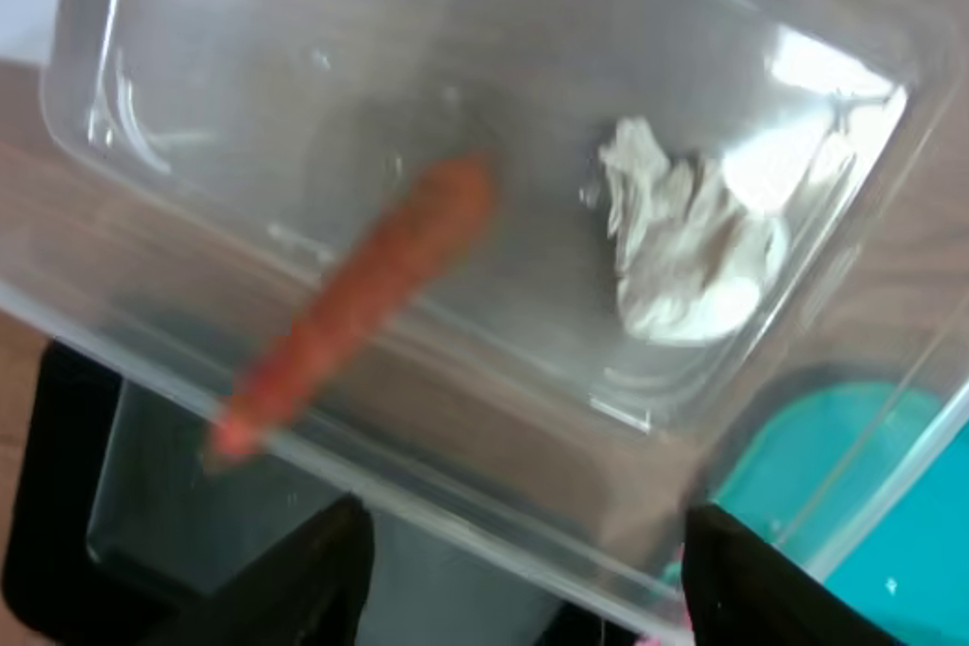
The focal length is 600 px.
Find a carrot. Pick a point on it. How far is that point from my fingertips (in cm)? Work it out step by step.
Where the fingertips would meet: at (523, 527), depth ≈ 9.5 cm
Carrot: at (427, 231), depth ≈ 25.1 cm
Forward = object depth − fingertip depth = 25.1 − 9.5 = 15.6 cm
Right of the fingertips ≈ -4.2 cm
Down from the fingertips ≈ -6.8 cm
Straight-line distance = √(forward² + right² + down²) = √(15.6² + (-4.2)² + (-6.8)²) = 17.5 cm
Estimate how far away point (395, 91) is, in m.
0.237
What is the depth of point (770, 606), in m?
0.064
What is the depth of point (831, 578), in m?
0.272
